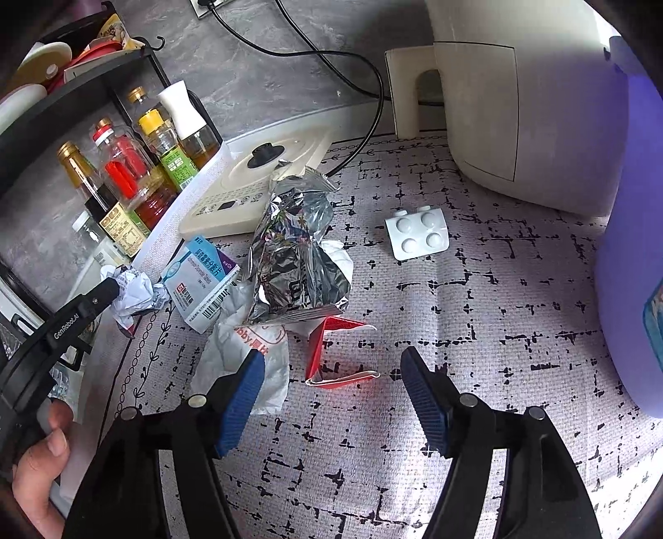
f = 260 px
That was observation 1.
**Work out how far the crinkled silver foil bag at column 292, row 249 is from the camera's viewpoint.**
0.148 m.

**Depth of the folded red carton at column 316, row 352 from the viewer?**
0.148 m.

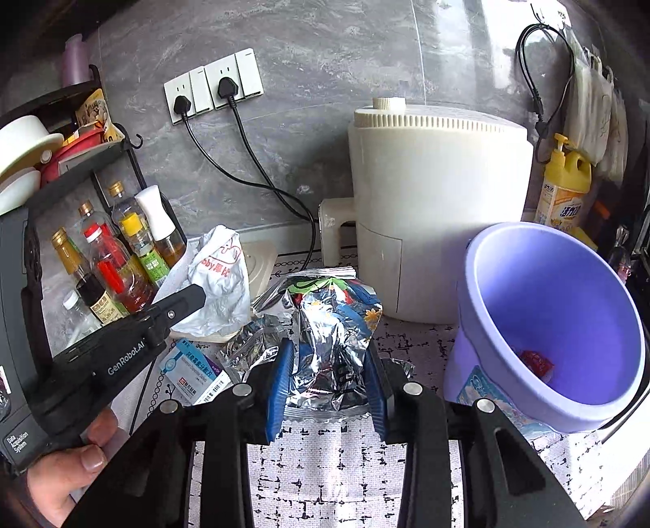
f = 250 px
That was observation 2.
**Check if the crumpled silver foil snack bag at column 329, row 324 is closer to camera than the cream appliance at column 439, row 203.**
Yes.

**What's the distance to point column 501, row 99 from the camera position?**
0.275 m.

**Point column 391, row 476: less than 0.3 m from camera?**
Yes.

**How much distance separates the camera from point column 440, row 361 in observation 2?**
0.273 m.

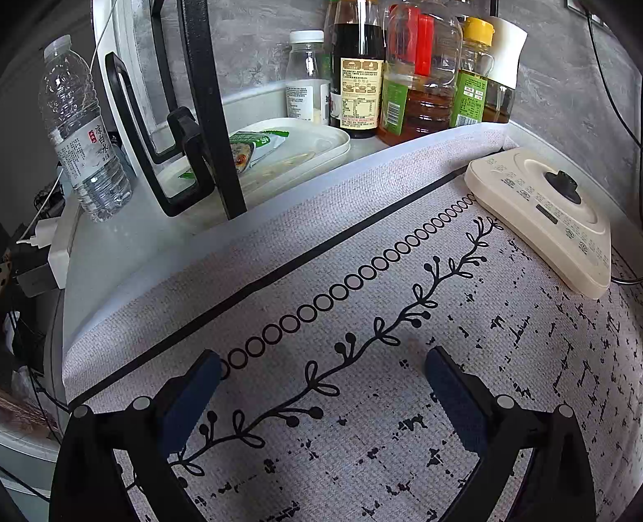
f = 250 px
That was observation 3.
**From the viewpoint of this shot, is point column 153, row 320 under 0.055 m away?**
No.

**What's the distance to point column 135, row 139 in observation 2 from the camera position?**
0.327 m.

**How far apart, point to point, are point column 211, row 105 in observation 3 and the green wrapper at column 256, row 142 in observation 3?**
0.118 m.

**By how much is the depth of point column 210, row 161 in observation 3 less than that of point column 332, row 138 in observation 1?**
0.207 m.

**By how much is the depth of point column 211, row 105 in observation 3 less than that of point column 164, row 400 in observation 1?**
0.079 m.

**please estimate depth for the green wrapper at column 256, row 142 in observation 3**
0.193 m.

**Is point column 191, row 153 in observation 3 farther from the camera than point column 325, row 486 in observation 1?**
Yes.

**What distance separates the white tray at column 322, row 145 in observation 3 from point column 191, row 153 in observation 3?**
0.133 m.

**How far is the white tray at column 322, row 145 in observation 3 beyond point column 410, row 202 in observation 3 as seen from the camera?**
0.034 m.

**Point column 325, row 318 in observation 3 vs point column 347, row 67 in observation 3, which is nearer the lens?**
Point column 325, row 318 in observation 3.

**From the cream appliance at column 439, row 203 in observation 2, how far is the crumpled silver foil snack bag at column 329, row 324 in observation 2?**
0.150 m.

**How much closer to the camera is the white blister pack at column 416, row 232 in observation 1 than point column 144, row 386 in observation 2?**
0.126 m.

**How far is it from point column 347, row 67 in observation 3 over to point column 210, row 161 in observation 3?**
0.203 m.

